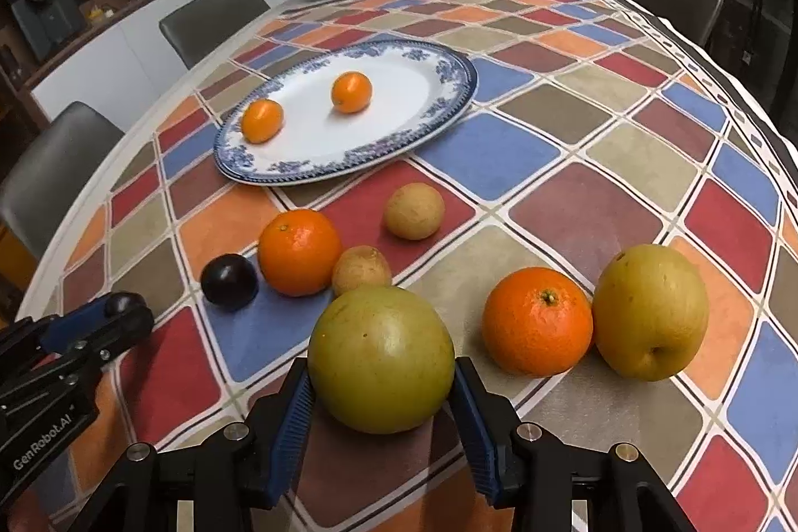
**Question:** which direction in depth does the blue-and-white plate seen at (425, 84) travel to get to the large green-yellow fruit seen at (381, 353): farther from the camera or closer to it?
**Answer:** Closer

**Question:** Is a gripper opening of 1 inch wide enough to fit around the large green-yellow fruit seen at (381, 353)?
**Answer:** No

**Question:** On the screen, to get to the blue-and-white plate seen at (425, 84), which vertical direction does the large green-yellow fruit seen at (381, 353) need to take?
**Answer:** Up

